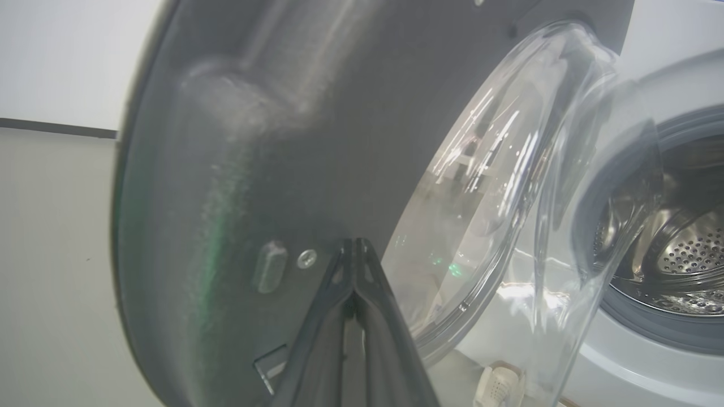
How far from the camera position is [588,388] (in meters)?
0.425

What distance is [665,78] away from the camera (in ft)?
0.990

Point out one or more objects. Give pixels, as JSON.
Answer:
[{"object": "small screw", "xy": [306, 259]}]

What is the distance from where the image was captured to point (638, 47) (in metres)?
0.307

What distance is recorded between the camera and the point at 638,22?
11.75 inches
